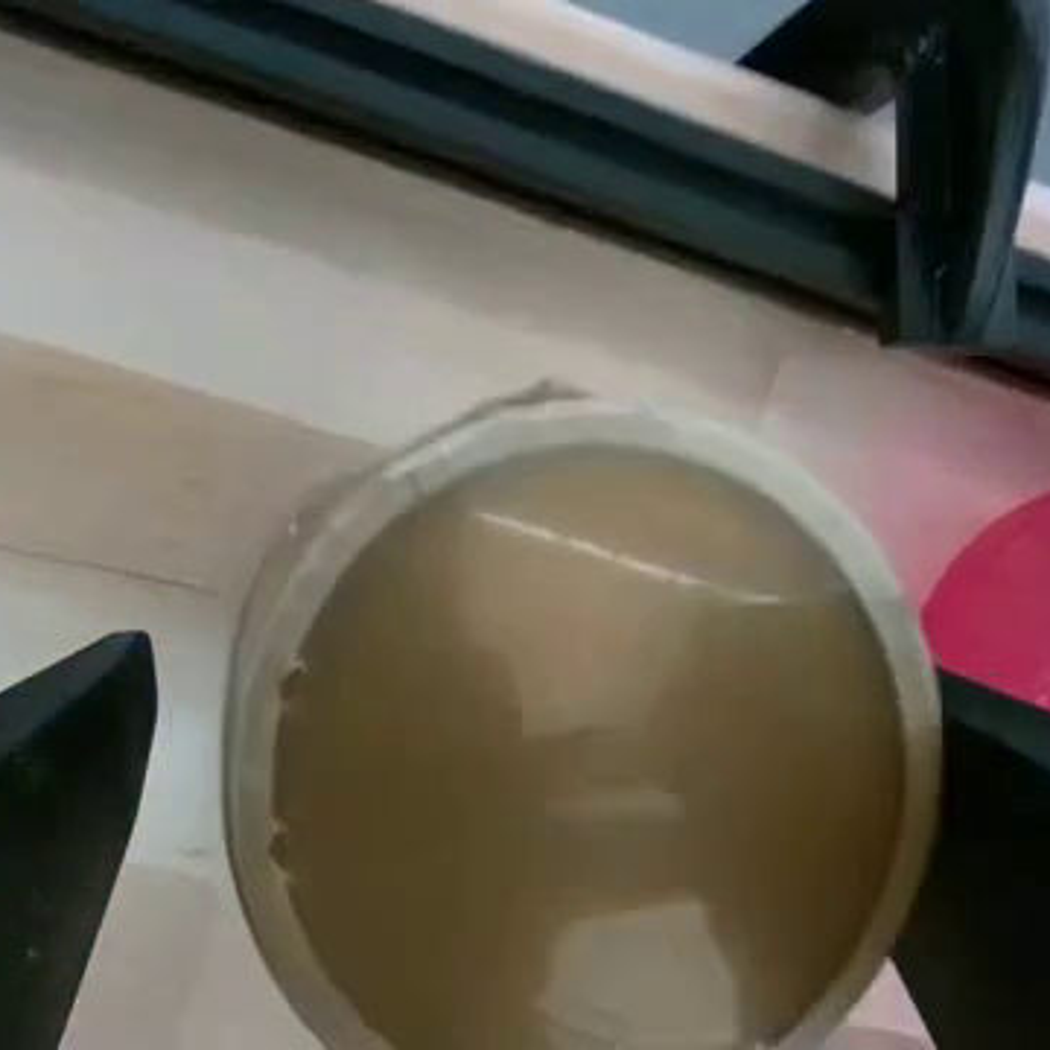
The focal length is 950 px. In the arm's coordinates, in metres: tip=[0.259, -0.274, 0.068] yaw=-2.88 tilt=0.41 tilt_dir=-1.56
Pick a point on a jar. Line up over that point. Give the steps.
Jar: pixel (584, 716)
Spot straight below the gripper: (492, 678)
Error right in the image ≈ 0.001 m
Error up in the image ≈ 0.002 m
Image right, in the arm's axes = (cos(yaw), sin(yaw)) = (cos(-2.88), sin(-2.88)) = (-0.966, -0.259)
Image up, in the arm's axes = (-sin(yaw), cos(yaw)) = (0.259, -0.966)
Move = error right × image right + error up × image up = 0.001 × (-0.966, -0.259) + 0.002 × (0.259, -0.966) = (0.000, -0.002) m
New position = tip + move = (0.259, -0.274) + (0.000, -0.002) = (0.259, -0.276) m
Distance to move = √(0.000² + (-0.002)²) = 0.002 m
Already lined up (within 0.02 m)? 0.002 < 0.02, so yes
